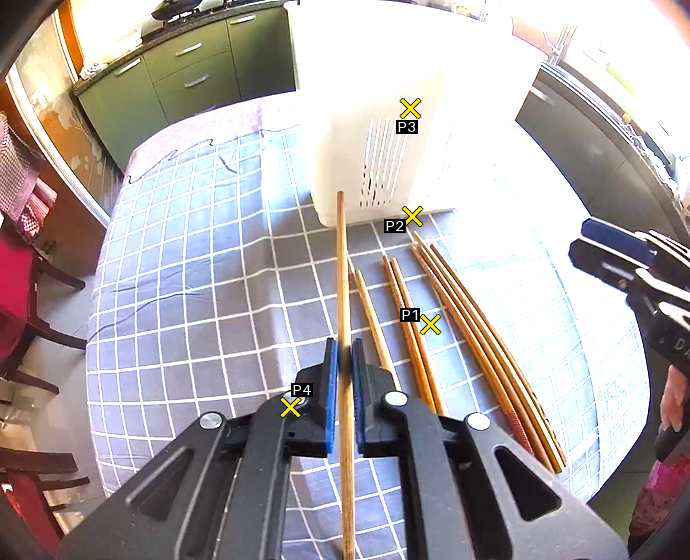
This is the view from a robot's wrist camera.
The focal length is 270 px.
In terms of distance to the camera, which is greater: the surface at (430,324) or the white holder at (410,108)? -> The surface at (430,324).
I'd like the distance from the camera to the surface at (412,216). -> About 21.2 cm.
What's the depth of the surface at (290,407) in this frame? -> About 7.6 cm.
